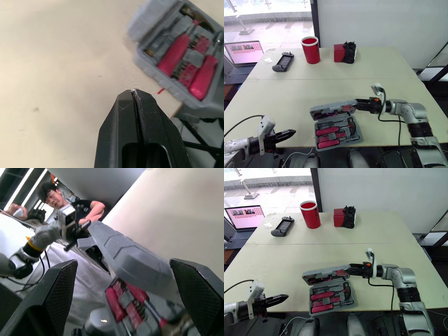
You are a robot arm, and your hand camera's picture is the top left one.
The camera is separated from the case at <182, 59> by 23.2 centimeters.
The camera is separated from pixel <79, 48> by 19.6 centimeters.
The camera is separated from pixel <129, 136> by 6.0 centimeters.
